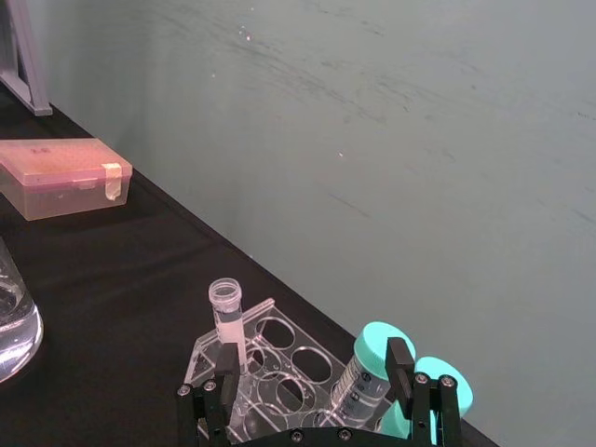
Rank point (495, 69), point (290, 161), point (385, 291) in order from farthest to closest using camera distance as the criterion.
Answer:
point (290, 161)
point (385, 291)
point (495, 69)

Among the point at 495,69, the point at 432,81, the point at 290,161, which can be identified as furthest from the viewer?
the point at 290,161

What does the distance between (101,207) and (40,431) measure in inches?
10.74

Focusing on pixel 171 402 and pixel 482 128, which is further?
pixel 482 128

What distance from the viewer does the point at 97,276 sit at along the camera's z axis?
0.352 m

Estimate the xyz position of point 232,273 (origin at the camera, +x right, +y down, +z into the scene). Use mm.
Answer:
(-74, 56, 423)

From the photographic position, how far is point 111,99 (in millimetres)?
1143

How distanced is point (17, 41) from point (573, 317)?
0.962 m

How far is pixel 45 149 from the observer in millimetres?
410

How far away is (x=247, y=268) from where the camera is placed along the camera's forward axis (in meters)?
0.440

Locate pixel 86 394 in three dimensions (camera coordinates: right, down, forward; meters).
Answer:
(-0.147, 0.119, 0.253)

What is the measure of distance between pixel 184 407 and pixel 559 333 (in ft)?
2.239

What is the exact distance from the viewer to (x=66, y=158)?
0.409m

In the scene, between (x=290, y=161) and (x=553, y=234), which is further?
(x=290, y=161)

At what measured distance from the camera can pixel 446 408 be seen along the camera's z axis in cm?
12.4

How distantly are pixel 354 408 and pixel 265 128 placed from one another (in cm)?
70.7

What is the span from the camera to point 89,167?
1.348 feet

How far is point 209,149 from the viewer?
0.954 meters

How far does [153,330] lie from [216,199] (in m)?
0.692

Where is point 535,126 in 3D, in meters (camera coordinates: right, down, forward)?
(0.363, -0.150, 0.553)

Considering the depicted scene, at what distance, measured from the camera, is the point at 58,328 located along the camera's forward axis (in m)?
0.290

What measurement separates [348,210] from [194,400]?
0.667 m

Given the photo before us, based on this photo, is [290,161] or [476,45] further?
[290,161]
